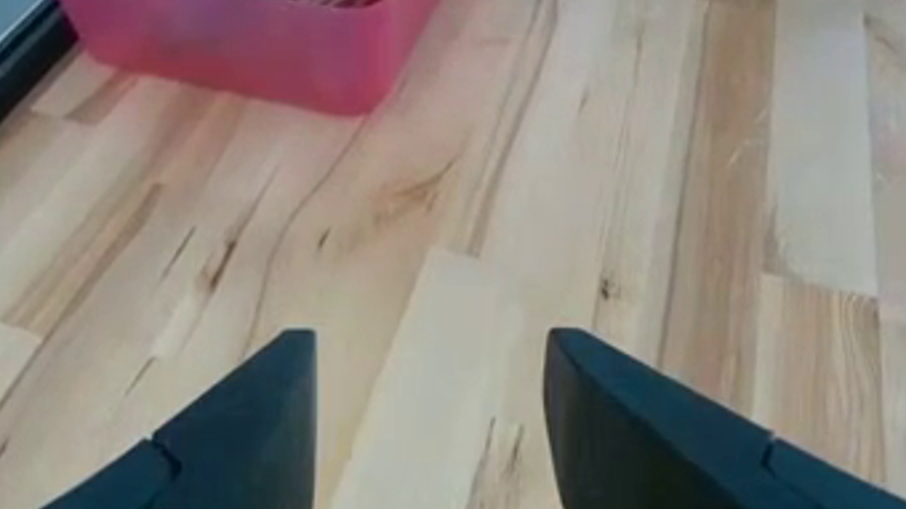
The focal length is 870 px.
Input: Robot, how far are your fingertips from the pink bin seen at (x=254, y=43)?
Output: 320 mm
